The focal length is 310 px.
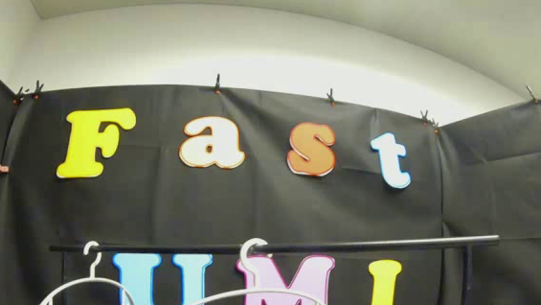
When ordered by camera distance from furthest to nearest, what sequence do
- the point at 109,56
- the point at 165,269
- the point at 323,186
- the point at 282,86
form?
the point at 109,56
the point at 282,86
the point at 323,186
the point at 165,269

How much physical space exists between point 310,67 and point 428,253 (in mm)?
1346

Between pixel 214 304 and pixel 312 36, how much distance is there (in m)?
1.971

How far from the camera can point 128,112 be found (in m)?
1.117

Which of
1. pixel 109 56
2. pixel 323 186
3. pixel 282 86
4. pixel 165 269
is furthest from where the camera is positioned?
pixel 109 56

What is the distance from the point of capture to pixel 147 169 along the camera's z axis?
103.0 cm

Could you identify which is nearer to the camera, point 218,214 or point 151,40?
point 218,214

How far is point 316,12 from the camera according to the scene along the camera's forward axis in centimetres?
218.7

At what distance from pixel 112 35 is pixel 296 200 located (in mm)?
1780

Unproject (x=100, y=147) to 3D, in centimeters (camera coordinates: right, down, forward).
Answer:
(-62.3, -5.4, 102.3)

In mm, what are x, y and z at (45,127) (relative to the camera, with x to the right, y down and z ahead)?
(-886, -185, 1010)

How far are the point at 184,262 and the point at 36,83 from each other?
3.855 ft

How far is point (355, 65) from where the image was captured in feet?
6.239

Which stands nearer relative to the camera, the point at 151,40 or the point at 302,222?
the point at 302,222

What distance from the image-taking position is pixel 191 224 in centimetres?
97.5

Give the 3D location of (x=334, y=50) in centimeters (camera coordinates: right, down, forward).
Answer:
(45.4, -81.2, 197.5)

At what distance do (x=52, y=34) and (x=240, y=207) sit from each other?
2105 mm

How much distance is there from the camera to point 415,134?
1.264 meters

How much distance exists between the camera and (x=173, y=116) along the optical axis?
1.155m

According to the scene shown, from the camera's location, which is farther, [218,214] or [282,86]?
[282,86]

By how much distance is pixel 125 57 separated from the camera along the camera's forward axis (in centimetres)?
170.1

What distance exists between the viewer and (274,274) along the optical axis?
940 mm

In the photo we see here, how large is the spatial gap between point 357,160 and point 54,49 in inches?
81.21
